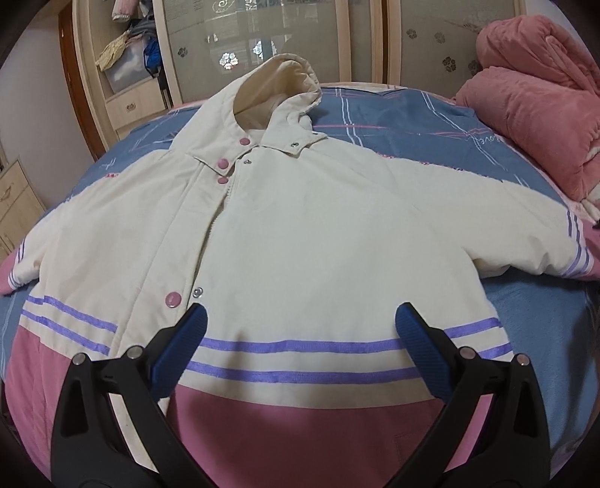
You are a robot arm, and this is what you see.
### How far is the cream jacket at pixel (x=300, y=233) located from the blue bed cover at pixel (x=412, y=124)? Report lengths in m. Number only.
0.456

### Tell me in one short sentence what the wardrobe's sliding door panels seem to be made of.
They seem to be made of frosted glass with a floral pattern.

### Which is closer: the blue bed cover at pixel (x=412, y=124), the surface at (x=334, y=380)?
surface at (x=334, y=380)

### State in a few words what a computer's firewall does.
Blocks unwanted network traffic

### How much further from the camera does the surface at (x=342, y=185) appear to be than the cream jacket at pixel (x=300, y=233)? Report lengths in m. Number only.
0.039

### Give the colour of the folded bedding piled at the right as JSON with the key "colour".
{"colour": "pink"}

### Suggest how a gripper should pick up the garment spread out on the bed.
Pinch a fold of the fabric firmly and lift slowly so it doesn't snag or slip.

